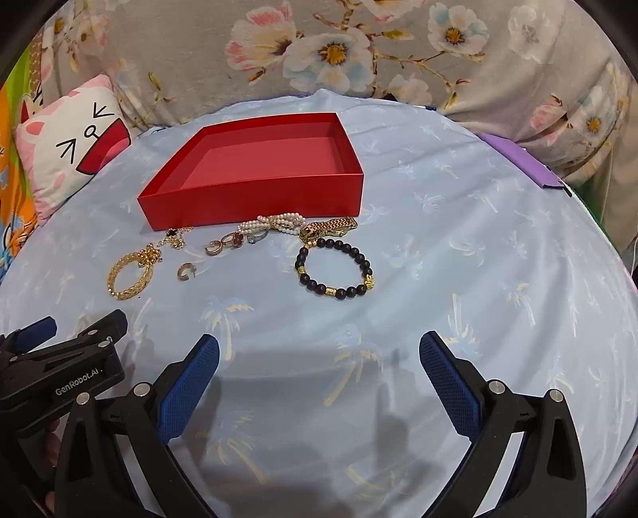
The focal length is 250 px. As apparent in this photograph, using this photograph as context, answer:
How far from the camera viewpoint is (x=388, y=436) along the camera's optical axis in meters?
0.119

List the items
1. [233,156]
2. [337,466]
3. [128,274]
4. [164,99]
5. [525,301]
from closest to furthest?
[337,466] < [525,301] < [128,274] < [233,156] < [164,99]

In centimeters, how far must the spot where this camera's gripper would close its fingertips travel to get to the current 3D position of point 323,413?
5.1

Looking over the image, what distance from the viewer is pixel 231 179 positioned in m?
0.308

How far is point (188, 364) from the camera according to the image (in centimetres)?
7.9

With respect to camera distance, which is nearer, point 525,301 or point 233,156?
point 525,301

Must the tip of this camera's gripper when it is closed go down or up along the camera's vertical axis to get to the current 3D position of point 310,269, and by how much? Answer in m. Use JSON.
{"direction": "up", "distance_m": 0.035}

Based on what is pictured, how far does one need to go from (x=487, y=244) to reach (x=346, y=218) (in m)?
0.159

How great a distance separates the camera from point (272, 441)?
11.8 centimetres

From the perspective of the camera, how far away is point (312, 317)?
6.92 inches

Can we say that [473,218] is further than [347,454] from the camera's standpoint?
Yes

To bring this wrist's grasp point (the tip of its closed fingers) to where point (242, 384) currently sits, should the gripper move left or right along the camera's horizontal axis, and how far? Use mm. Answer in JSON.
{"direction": "left", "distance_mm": 51}

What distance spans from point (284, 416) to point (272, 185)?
0.628 feet

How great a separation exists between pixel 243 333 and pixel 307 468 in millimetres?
102

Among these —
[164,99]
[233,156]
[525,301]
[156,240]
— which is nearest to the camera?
[525,301]

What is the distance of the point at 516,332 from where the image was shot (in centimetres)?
15.8

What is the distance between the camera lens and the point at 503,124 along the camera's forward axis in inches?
18.46

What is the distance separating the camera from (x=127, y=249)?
0.225m

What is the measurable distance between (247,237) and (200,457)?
0.629ft

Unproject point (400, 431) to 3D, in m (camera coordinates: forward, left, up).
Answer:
(0.120, -0.049, -0.099)

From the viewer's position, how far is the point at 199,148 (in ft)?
1.172

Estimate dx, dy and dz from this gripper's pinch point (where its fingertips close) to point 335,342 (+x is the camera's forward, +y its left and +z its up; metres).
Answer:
(0.033, -0.009, -0.014)

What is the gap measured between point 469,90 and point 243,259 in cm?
69.2

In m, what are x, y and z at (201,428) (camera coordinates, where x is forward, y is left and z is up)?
(0.119, 0.075, -0.101)

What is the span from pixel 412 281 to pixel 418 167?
0.224 meters

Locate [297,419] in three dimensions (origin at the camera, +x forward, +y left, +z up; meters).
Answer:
(0.128, 0.014, -0.091)

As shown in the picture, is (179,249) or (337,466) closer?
(337,466)
